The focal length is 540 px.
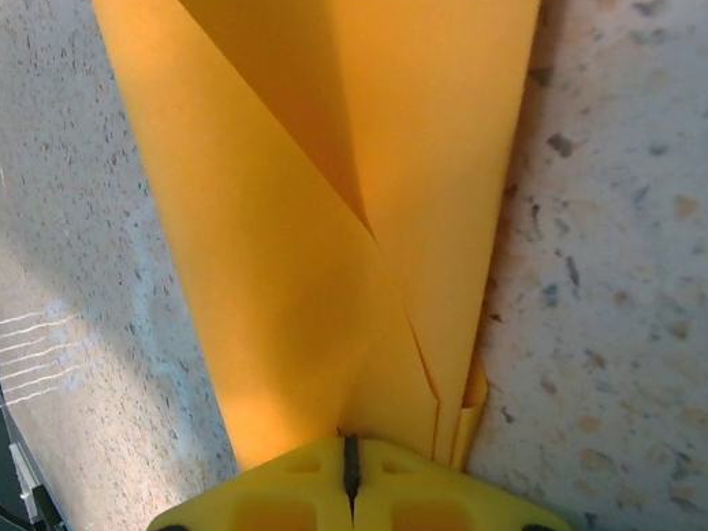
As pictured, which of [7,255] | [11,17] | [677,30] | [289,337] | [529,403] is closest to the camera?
[677,30]

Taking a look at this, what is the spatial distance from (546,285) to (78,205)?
18.6cm

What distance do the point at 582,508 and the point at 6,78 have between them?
285mm

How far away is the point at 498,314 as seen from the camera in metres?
0.067

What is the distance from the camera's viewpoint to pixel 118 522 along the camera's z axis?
0.920ft

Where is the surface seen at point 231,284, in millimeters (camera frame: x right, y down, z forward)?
(-21, 3, 93)

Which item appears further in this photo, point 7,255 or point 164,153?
point 7,255

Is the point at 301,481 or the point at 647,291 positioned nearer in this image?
the point at 647,291

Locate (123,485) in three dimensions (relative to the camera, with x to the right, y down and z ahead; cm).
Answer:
(-10.9, 10.4, 24.8)

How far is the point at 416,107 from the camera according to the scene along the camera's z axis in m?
0.063

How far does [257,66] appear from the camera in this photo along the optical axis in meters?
0.076

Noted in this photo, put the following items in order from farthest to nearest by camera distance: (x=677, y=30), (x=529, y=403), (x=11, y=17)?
1. (x=11, y=17)
2. (x=529, y=403)
3. (x=677, y=30)

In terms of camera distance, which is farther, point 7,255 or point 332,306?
point 7,255

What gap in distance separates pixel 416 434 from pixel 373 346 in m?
0.014

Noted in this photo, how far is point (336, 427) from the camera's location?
9.0cm

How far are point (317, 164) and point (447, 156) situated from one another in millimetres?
21

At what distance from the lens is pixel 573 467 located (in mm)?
63

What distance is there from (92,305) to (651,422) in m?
0.212

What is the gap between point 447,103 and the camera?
6.0 centimetres

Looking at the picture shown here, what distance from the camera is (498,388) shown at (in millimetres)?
69

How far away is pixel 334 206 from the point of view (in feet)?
0.252

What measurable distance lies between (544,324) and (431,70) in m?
0.032

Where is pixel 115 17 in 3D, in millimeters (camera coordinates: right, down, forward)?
(-40, -42, 89)
